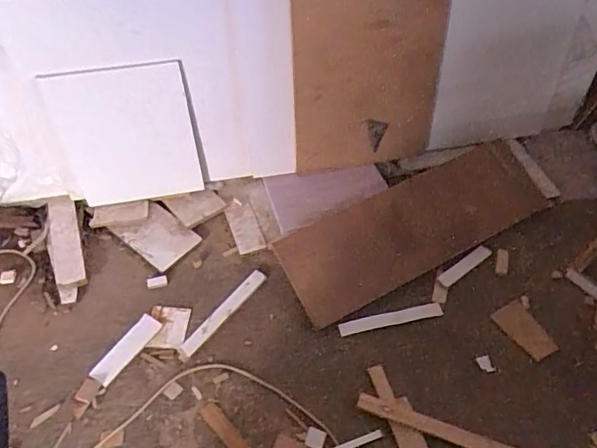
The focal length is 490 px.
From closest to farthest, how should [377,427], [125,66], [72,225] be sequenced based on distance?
[377,427] → [125,66] → [72,225]

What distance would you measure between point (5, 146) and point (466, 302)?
5.425 feet

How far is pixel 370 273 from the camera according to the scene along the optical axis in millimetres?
1616

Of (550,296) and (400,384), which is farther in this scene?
(550,296)

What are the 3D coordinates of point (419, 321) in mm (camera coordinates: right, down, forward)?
(393, 316, 1569)

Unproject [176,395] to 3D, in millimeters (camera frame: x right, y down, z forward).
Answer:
(-351, 496, 1415)

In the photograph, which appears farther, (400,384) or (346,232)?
(346,232)

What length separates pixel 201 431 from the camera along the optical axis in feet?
4.47

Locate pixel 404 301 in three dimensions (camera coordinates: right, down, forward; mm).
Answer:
(359, 260, 1631)

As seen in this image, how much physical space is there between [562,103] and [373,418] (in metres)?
1.68

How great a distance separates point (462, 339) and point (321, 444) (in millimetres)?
562

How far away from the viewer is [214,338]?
1508mm

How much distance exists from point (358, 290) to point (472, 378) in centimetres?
44.1

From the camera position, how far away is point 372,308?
5.128ft

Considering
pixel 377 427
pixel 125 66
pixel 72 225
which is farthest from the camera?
pixel 72 225

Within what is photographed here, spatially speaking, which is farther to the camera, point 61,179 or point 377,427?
point 61,179

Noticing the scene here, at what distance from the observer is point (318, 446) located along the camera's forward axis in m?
1.33

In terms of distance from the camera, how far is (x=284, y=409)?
1.40 m

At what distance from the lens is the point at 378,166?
195.8 cm

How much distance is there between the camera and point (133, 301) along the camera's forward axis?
1592 millimetres

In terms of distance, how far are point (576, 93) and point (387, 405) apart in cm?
166.7

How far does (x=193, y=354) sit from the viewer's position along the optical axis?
148.1 centimetres

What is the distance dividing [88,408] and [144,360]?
7.42 inches
